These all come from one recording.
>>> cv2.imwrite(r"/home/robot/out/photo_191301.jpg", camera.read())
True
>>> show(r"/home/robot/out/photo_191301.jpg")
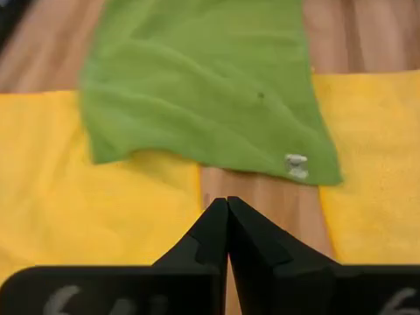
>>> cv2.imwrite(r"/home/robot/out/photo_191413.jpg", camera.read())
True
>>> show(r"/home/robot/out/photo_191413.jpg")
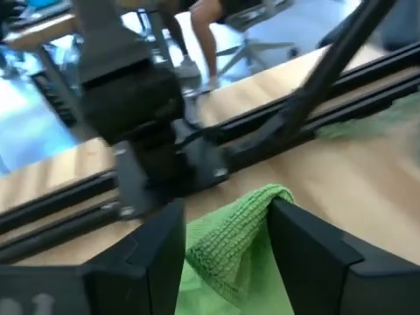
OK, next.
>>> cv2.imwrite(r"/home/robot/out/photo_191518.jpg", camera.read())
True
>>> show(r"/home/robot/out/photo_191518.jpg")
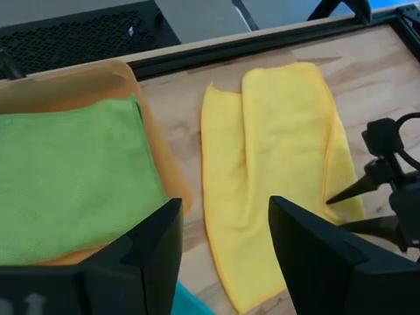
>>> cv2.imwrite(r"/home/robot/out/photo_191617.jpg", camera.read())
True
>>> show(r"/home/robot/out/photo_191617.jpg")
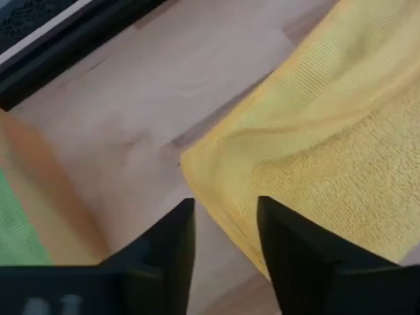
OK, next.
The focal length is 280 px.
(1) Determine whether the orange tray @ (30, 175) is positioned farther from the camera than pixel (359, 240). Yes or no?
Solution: No
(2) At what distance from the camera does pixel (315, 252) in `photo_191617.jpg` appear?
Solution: Depth: 6.4 cm.
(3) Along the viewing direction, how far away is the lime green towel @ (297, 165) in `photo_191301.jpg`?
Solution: The lime green towel @ (297, 165) in `photo_191301.jpg` sits about 30.1 cm away.
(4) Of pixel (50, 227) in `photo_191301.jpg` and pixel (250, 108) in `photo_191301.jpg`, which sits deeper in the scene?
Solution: Probably pixel (250, 108) in `photo_191301.jpg`.
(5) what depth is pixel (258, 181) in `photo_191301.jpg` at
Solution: Somewhere near 29.6 cm.
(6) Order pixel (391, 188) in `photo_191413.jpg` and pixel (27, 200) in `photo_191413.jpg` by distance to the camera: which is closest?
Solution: I'd say pixel (391, 188) in `photo_191413.jpg`.
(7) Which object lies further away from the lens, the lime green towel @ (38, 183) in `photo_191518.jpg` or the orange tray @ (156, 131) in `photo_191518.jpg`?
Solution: The orange tray is the farther one.
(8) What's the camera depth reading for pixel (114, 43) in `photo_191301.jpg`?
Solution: Pixel (114, 43) in `photo_191301.jpg` sits about 38.5 cm away.
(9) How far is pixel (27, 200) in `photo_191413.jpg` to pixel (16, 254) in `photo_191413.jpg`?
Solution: Close to 10.1 cm.
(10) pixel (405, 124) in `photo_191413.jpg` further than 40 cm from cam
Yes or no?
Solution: No
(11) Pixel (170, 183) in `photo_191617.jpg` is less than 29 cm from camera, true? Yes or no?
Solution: Yes
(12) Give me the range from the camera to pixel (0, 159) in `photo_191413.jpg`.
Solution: I'd estimate 214.5 cm.
